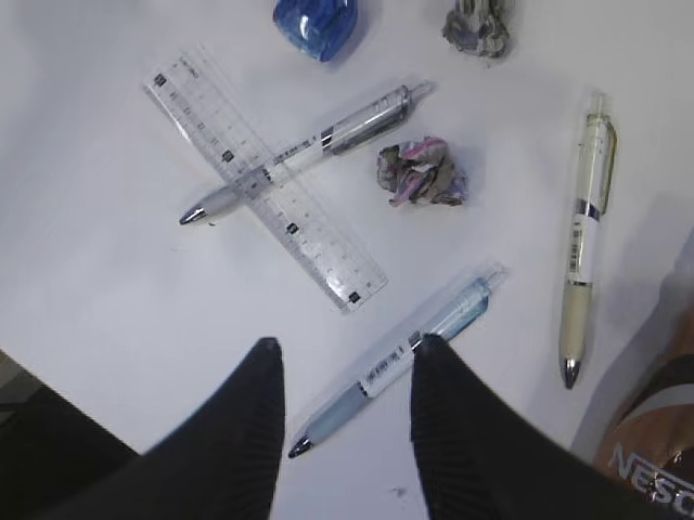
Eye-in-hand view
Tell me the sideways distance I'd have to cover to line up with the coffee bottle at pixel [651, 434]. Answer in metres. 0.135 m right.
Tell me the sideways distance I'd have to cover to line up with the light-blue pen at pixel [401, 359]. Answer in metres. 0.032 m right.
Tell me the sideways distance I'd have to cover to line up with the cream pen at pixel [585, 239]. Answer in metres. 0.122 m right.
Tell me the sideways distance I'd have to cover to line up with the silver pen at pixel [305, 152]. Answer in metres. 0.017 m left.
Tell me the sideways distance I'd have to cover to line up with the ruler at pixel [261, 174]. Answer in metres. 0.040 m left.
Wrist camera view: which way, up or down, to aim the gripper at the coffee bottle at pixel [651, 434]? Down.
How far forward, along the gripper's axis, is the light-blue pen at pixel [401, 359] from the tips of the jaws? Answer in metres. 0.126 m.
